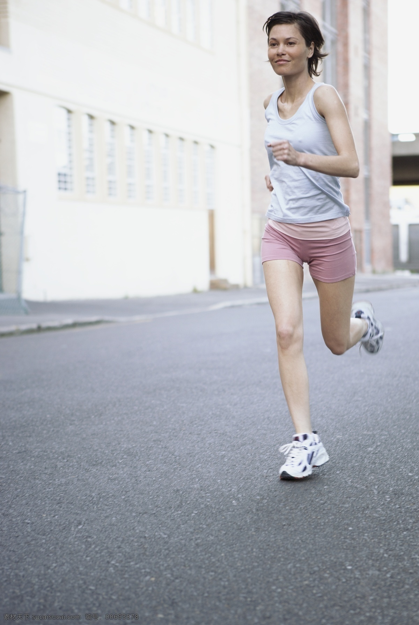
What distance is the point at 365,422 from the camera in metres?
4.43

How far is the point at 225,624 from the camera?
6.55 feet

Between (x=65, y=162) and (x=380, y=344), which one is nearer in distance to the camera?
(x=380, y=344)

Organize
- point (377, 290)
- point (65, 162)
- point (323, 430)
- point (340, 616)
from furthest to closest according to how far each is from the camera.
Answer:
1. point (377, 290)
2. point (65, 162)
3. point (323, 430)
4. point (340, 616)

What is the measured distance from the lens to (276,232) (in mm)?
3541

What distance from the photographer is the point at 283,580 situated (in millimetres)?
2262

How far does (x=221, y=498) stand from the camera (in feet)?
10.1

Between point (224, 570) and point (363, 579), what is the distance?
43 centimetres

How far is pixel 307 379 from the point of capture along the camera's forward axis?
3.47 metres

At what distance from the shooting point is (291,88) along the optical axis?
3453mm

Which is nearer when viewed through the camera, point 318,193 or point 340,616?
point 340,616

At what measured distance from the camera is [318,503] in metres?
2.97

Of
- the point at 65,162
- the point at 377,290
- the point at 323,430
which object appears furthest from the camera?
the point at 377,290

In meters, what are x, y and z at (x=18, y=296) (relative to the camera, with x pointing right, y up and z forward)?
(-3.43, 0.28, 13.38)

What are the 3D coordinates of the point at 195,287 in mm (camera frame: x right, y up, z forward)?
(-448, 786, 23594)

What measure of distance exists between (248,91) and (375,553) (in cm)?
2511

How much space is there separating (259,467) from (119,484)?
674mm

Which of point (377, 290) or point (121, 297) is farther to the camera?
point (377, 290)

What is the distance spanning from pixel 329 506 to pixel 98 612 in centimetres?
116

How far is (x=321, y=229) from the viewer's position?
3.50 m

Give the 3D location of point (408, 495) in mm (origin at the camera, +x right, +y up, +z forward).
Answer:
(814, -751, 3047)

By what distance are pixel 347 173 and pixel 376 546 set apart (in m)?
1.61

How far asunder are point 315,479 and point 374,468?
0.32m
